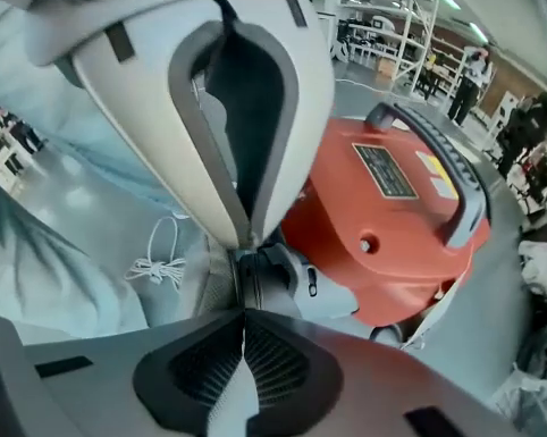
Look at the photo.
the grey fitting at column 268, row 280 observed depth:
12.8 cm
the spot at pixel column 379, row 261 depth from viewpoint:
9.7 cm
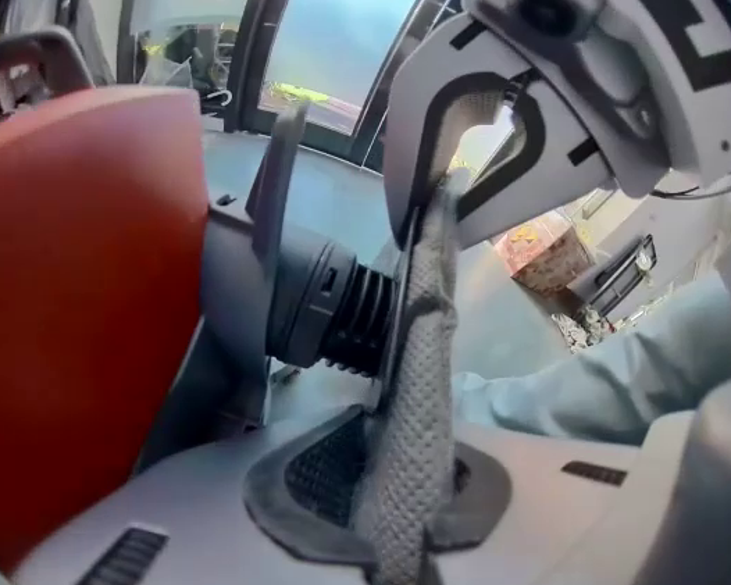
the spot at pixel column 400, row 161 observed depth:
11.2 cm
the spot at pixel column 532, row 191 depth from viewpoint:
9.0 cm
